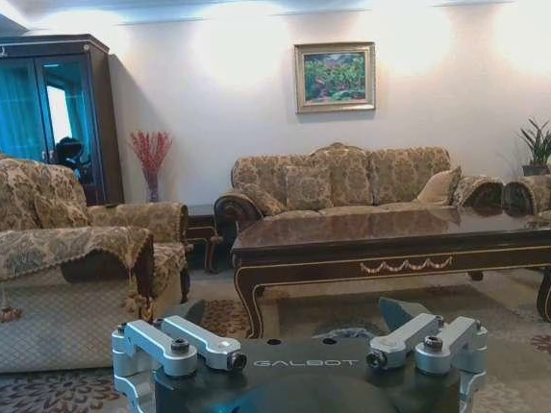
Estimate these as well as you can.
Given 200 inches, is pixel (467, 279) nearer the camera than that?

Yes

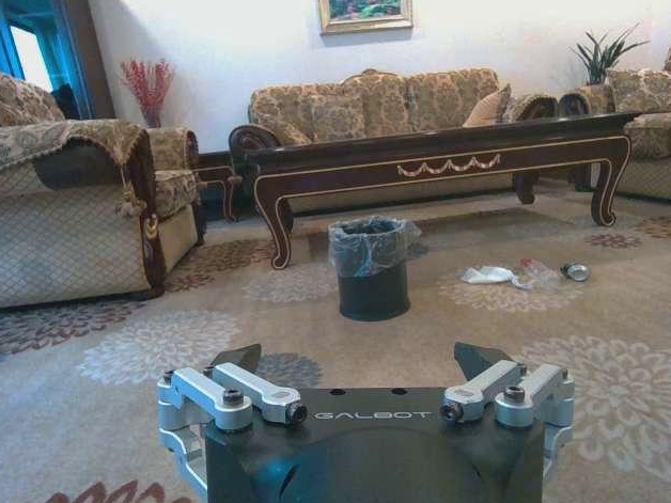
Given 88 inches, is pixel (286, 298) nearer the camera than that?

Yes

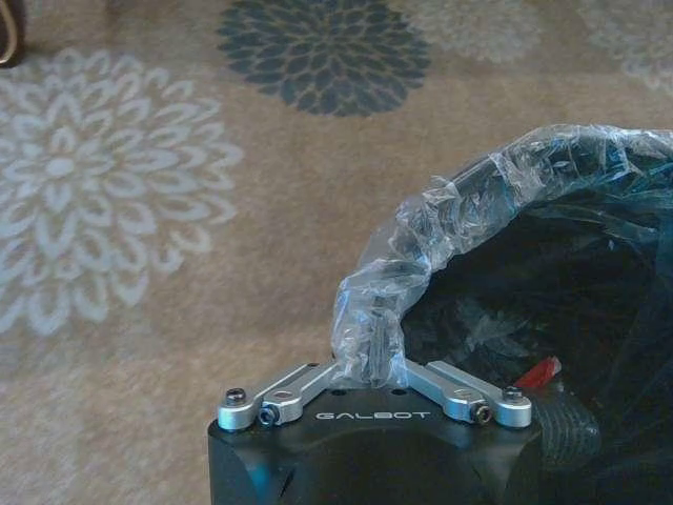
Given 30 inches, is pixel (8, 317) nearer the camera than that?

Yes

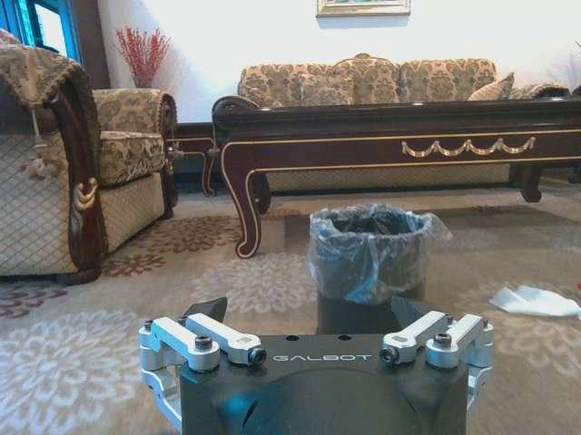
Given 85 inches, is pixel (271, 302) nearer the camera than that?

Yes

